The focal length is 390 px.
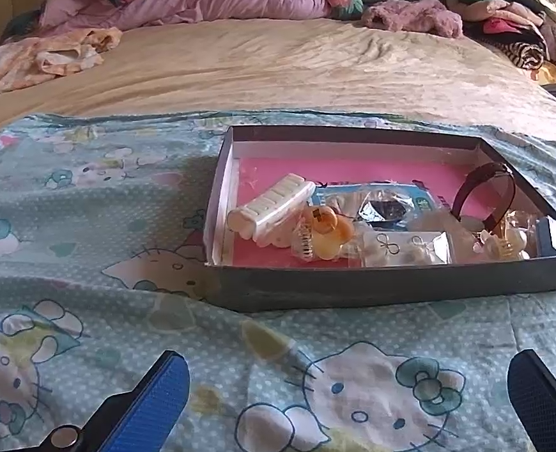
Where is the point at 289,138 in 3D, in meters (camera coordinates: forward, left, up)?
(0.426, -0.011, 0.096)

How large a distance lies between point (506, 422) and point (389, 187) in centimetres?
25.6

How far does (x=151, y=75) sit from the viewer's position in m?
0.724

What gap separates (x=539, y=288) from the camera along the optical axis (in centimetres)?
26.8

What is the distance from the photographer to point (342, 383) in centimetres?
21.8

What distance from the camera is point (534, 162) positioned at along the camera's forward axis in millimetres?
471

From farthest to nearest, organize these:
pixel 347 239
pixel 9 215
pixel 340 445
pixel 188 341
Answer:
pixel 9 215, pixel 347 239, pixel 188 341, pixel 340 445

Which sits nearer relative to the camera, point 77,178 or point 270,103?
point 77,178

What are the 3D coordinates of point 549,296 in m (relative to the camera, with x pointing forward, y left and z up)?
(0.267, -0.224, -0.058)

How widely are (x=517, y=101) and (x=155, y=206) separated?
82.1cm

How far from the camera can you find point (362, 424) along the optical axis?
0.655 ft

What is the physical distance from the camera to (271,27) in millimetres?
1233

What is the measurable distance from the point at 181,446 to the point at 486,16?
6.196ft

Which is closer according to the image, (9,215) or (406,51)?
(9,215)

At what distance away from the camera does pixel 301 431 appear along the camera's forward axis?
193 millimetres

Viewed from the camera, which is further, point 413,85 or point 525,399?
point 413,85

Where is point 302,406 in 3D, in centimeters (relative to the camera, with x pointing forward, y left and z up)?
(20.6, -1.1, -10.2)

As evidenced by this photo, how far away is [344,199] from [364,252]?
60mm

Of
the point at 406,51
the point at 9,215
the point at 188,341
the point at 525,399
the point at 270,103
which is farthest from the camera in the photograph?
the point at 406,51

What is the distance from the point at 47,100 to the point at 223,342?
2.248 feet

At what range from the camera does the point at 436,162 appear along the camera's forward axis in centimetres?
44.1

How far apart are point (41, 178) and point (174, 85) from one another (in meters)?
0.326

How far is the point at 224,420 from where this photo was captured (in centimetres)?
19.7
